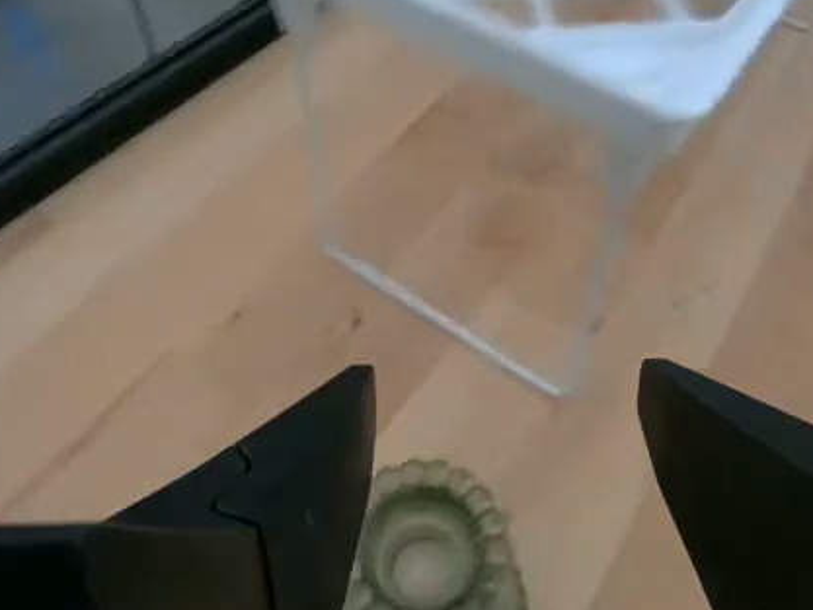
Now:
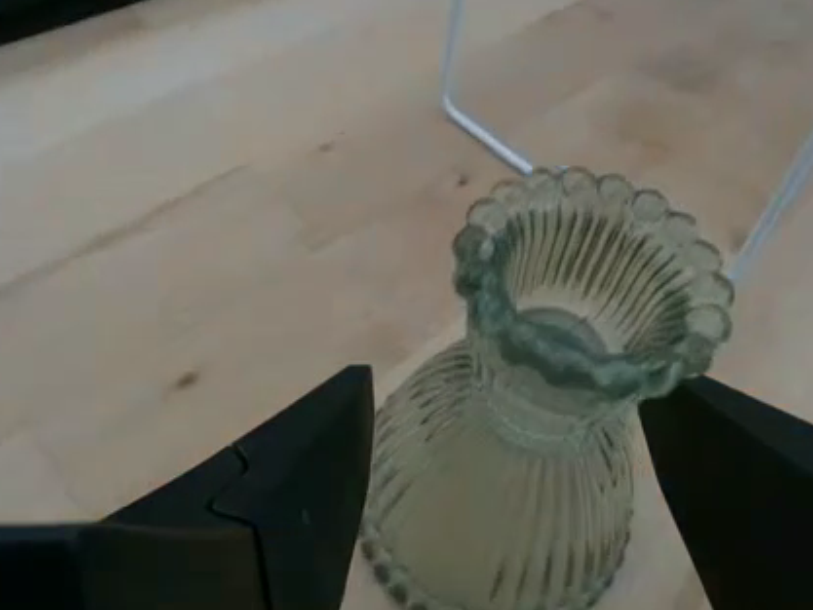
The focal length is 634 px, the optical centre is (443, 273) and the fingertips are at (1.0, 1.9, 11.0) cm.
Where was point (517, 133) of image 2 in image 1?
[396, 261]
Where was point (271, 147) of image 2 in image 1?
[189, 326]
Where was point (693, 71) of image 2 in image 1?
[540, 158]
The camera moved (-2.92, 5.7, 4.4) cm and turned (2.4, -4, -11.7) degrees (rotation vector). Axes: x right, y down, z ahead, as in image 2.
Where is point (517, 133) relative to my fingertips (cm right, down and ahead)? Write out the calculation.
Match in image 1: (396, 261)
Lens distortion: small
Without the rotation = (396, 261) rotated by (-2.4, 4, 11.7) degrees = (441, 283)
Disparity in y = 283 - 133 = 150 px
Pixels from centre = 283 - 273 = 10 px
Depth = (focal length · move down - pixels from centre · move ahead) / disparity = (634 · 5.7 - 10 · 4.4) / 150 = (3613.8 - 44) / 150 = 3569.8 / 150 = 23.8 cm
Right of the camera = (x - centre x) · depth / focal length = (517 - 443) · 23.8 / 634 = 2.8 cm
Down from the camera = (y - centre y) · depth / focal length = (133 - 273) · 23.8 / 634 = -5.3 cm
From the fingertips = (right, down, depth) - fingertips = (2.8, -5.3, 23.8) - (1.0, 1.9, 11.0) = (1.8, -7.2, 12.8) cm
If I closed now, would that point be between the fingertips? no
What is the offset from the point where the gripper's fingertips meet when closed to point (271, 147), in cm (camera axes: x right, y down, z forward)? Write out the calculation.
Match in image 1: (189, 326)
Lens distortion: small
Without the rotation = (189, 326) rotated by (-2.4, 4, 11.7) degrees = (230, 304)
Disparity in y = 304 - 147 = 157 px
Pixels from centre = 304 - 273 = 31 px
Depth = (focal length · move down - pixels from centre · move ahead) / disparity = (634 · 5.7 - 31 · 4.4) / 157 = (3613.8 - 136.4) / 157 = 3477.4 / 157 = 22.1 cm
Right of the camera = (x - centre x) · depth / focal length = (271 - 443) · 22.1 / 634 = -6.0 cm
Down from the camera = (y - centre y) · depth / focal length = (147 - 273) · 22.1 / 634 = -4.4 cm
From the fingertips = (right, down, depth) - fingertips = (-6.0, -4.4, 22.1) - (1.0, 1.9, 11.0) = (-7.0, -6.3, 11.1) cm
If I closed now, would that point be between the fingertips? no
